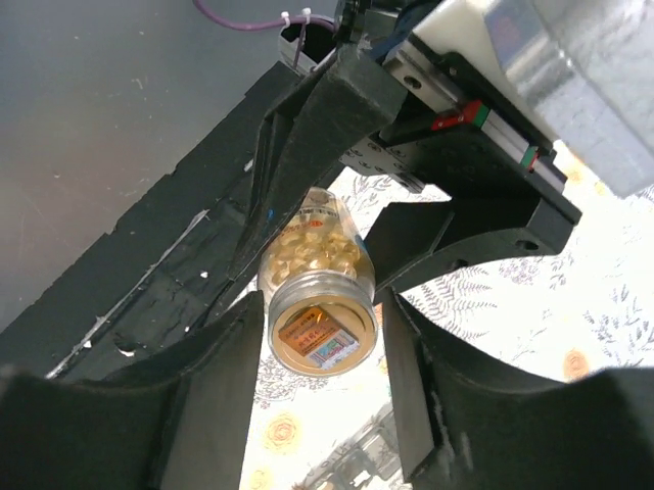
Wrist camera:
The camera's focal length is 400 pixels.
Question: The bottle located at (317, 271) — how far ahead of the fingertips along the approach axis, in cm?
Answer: about 0.9 cm

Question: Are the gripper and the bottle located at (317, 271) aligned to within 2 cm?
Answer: yes

